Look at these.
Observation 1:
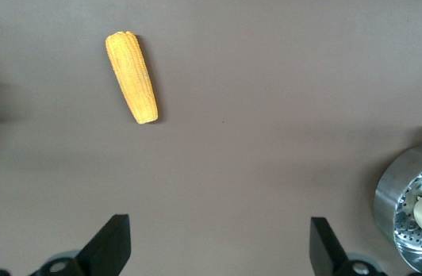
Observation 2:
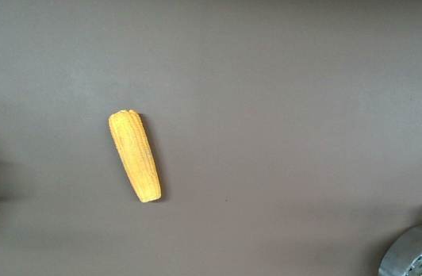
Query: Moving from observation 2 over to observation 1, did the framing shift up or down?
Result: down
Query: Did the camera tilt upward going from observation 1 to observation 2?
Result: yes
